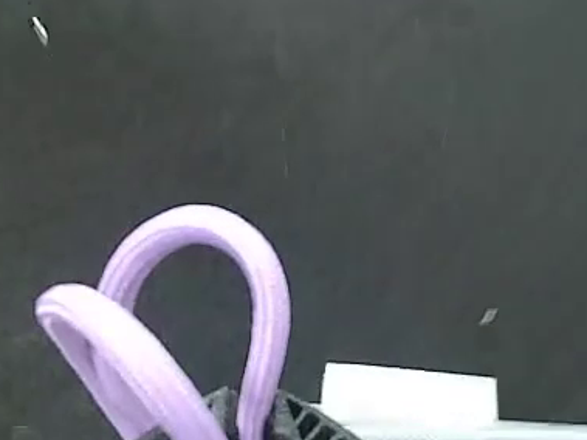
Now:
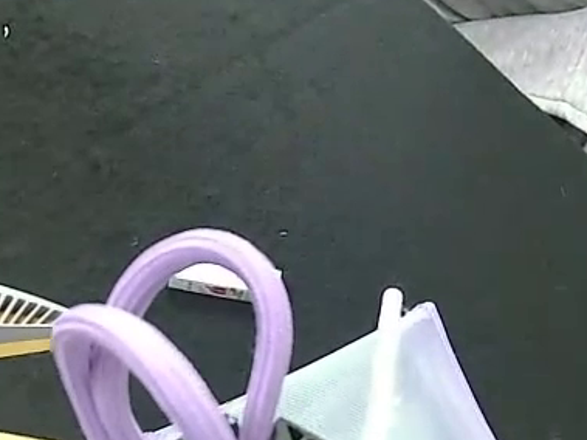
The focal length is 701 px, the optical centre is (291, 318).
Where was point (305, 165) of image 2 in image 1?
[526, 234]
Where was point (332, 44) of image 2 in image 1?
[558, 12]
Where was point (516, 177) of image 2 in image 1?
out of view
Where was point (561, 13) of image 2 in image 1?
out of view
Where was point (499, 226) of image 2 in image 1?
out of view
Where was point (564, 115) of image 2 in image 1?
out of view
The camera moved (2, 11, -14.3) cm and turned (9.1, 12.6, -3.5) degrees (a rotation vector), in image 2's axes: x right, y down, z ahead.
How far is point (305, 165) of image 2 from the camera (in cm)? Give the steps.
In image 1: (526, 234)
Lens distortion: small
Without the rotation = (526, 234) rotated by (-9.1, -12.6, 3.5) degrees = (364, 357)
Shift in y = 357 - 165 = 192 px
Pixels from centre = 357 - 318 = 39 px
Depth = (focal length · move down - pixels from centre · move ahead) / shift = (701 · 11 - 39 · (-14.3)) / 192 = (7711 - (-557.7)) / 192 = 8268.7 / 192 = 43.1 cm
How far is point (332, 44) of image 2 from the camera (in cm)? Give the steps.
In image 1: (558, 12)
Lens distortion: small
Without the rotation = (558, 12) rotated by (-9.1, -12.6, 3.5) degrees = (396, 161)
Shift in y = 161 - 44 = 117 px
Pixels from centre = 161 - 318 = -157 px
Depth = (focal length · move down - pixels from centre · move ahead) / shift = (701 · 11 - (-157) · (-14.3)) / 117 = (7711 - 2245.1) / 117 = 5465.9 / 117 = 46.7 cm
